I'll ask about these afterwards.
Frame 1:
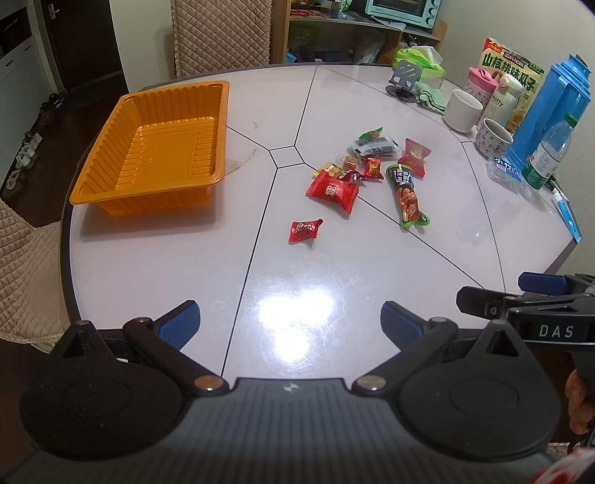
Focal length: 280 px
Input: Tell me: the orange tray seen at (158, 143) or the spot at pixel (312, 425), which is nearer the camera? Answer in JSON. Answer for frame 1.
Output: {"answer": "spot at pixel (312, 425)"}
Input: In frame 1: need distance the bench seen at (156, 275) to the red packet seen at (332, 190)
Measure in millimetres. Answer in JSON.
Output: {"answer_mm": 253}
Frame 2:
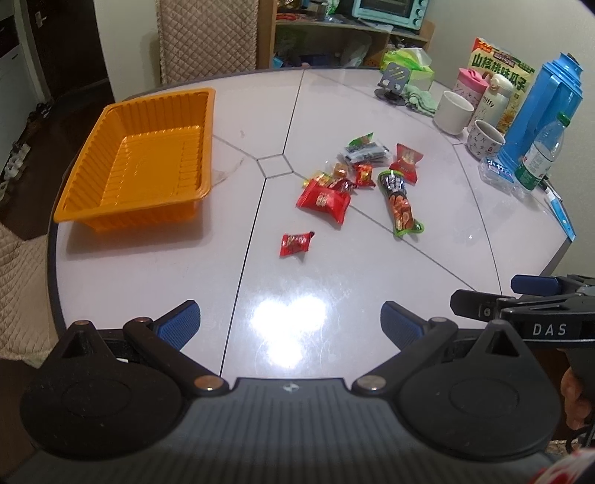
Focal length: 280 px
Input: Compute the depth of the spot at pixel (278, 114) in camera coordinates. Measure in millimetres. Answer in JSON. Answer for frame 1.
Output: {"answer_mm": 504}
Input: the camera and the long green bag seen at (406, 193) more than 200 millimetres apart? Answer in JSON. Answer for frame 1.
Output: {"answer": true}
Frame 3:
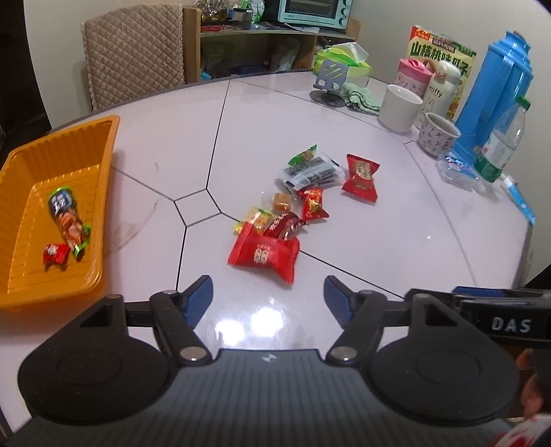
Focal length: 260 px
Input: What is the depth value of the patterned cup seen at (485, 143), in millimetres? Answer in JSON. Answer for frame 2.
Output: {"answer_mm": 472}
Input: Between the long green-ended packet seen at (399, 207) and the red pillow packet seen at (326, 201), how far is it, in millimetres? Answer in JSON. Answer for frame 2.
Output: {"answer_mm": 109}
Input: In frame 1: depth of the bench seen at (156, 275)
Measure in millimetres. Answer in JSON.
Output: {"answer_mm": 309}
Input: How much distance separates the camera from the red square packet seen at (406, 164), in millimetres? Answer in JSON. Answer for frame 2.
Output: {"answer_mm": 425}
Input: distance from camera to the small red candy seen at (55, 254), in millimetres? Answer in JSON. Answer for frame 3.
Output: {"answer_mm": 212}
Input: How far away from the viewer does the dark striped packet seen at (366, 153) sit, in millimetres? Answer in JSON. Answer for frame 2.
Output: {"answer_mm": 428}
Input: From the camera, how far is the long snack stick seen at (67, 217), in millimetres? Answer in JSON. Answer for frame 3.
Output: {"answer_mm": 231}
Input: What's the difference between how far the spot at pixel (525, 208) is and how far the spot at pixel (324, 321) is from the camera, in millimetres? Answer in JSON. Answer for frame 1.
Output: {"answer_mm": 142}
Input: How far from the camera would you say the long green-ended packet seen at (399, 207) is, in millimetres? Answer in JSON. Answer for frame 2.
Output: {"answer_mm": 368}
